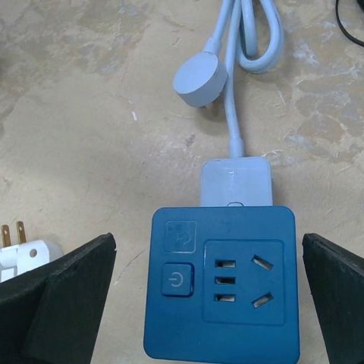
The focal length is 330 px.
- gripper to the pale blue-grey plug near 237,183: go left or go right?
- right
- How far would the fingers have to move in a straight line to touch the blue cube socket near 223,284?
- 2.6 centimeters
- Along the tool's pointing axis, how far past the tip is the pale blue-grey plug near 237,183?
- 5.5 centimeters
